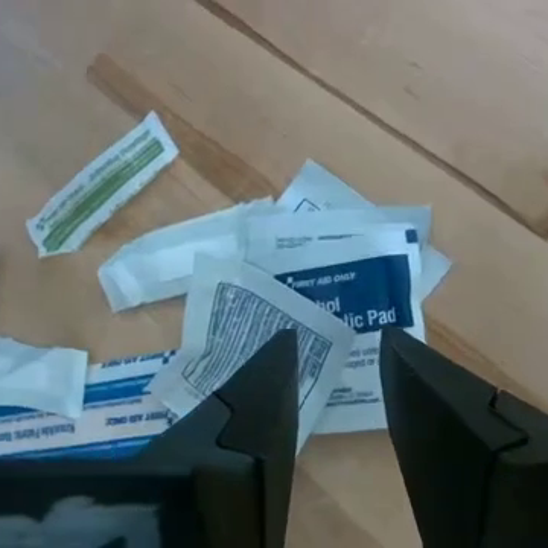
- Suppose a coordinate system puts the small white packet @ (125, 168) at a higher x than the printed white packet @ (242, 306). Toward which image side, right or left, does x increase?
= left
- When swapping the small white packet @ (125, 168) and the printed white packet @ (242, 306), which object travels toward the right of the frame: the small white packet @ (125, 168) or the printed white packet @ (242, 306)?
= the small white packet
